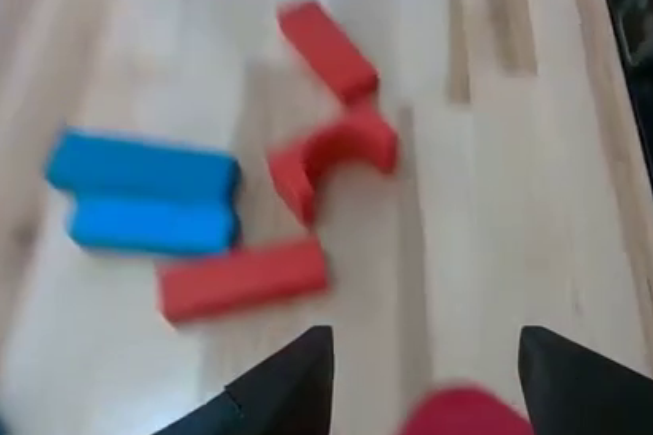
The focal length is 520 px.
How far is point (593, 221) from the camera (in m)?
0.275
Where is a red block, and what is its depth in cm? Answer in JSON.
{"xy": [313, 34], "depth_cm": 29.4}
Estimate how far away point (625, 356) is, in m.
0.247
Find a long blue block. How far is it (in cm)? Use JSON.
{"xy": [108, 165], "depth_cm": 24.8}
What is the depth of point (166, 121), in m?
0.279
